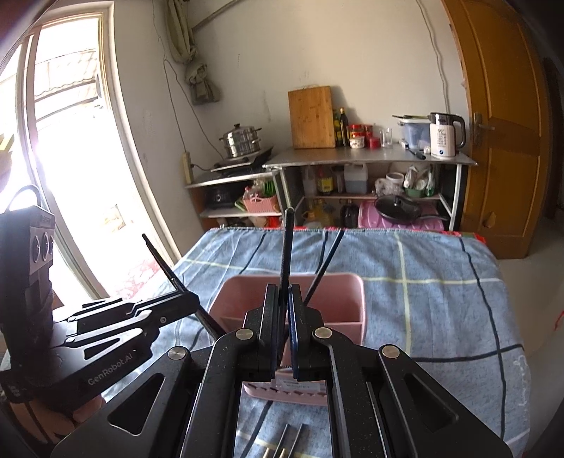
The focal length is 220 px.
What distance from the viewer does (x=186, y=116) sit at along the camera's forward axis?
52.64 inches

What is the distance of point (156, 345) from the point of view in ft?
1.049

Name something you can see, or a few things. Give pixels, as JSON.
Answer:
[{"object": "chopstick", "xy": [286, 246]}]

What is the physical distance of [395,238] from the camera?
43.5 centimetres

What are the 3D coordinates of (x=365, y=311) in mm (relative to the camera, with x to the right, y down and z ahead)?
(72, 64, 166)

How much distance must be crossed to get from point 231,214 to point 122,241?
242.0 cm

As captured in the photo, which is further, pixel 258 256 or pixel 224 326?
pixel 258 256

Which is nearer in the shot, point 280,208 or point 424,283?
point 424,283

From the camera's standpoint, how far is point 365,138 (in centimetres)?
124.5

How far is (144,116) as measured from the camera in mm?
1038

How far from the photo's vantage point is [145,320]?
113 mm

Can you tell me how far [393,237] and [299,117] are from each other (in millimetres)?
1231

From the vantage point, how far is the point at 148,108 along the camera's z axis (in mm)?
1048

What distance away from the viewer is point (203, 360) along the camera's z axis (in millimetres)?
65

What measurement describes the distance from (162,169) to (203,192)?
40.3 centimetres

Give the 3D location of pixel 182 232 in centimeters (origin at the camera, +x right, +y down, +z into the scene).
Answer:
(-72.3, -3.2, 147.9)

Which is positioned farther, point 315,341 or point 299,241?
point 299,241

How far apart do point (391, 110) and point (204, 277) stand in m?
1.446
